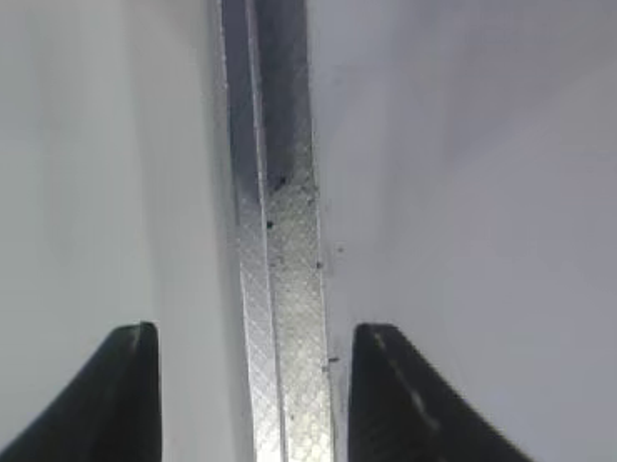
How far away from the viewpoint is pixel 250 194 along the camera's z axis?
15.4 cm

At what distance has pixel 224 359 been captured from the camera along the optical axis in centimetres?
16.6

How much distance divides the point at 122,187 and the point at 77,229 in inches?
0.46

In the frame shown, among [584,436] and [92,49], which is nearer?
[92,49]

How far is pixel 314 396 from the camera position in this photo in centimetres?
16.7

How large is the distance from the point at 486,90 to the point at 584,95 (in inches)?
0.79

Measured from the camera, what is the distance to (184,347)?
164 millimetres

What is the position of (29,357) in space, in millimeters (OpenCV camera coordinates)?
(-54, 25, 157)

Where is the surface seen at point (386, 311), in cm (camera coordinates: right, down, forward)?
(1.5, 1.6, 16.7)

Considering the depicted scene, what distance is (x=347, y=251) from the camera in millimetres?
161

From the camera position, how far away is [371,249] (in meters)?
0.16

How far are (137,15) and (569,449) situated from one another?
12.7 cm

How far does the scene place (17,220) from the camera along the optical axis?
150 millimetres

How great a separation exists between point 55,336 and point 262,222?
0.05 meters

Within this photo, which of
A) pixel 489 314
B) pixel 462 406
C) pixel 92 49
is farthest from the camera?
pixel 489 314

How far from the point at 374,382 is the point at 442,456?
0.063ft

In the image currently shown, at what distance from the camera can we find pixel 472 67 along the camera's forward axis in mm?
157

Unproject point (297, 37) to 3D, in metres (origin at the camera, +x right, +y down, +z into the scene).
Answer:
(-0.002, -0.035, 0.148)

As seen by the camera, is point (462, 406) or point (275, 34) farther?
point (275, 34)

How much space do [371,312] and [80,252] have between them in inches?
2.29

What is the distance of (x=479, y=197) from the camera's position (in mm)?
164

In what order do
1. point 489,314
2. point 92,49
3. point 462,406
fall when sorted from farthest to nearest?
point 489,314 → point 92,49 → point 462,406
